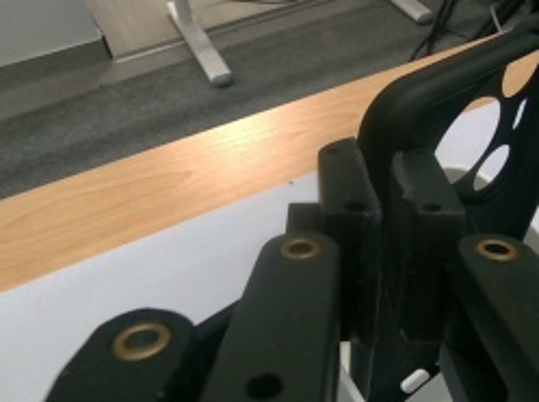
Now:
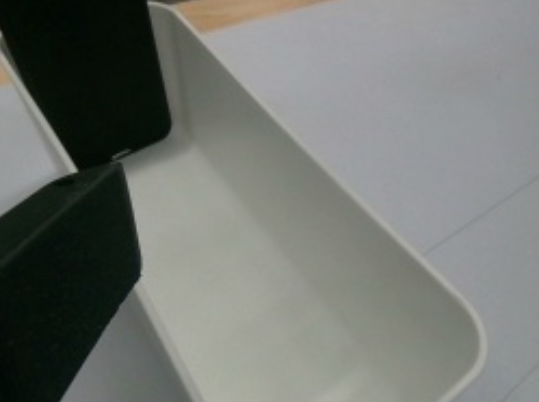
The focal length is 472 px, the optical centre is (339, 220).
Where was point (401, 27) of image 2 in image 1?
out of view
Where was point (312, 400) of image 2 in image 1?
out of view
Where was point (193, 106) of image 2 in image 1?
hidden
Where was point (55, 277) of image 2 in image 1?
on the gripper
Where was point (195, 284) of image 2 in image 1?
out of view
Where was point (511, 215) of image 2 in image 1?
out of view
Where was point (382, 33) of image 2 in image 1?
out of view
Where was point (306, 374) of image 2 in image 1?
out of view
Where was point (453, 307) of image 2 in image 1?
out of view
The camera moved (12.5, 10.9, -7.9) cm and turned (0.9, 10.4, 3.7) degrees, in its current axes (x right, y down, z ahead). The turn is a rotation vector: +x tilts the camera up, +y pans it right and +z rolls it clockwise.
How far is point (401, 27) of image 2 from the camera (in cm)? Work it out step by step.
Match in image 1: out of view, so can't triangulate
Estimated depth ~ 49.6 cm
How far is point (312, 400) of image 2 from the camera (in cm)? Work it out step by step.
Match in image 1: out of view, so can't triangulate
Estimated depth ~ 23.6 cm
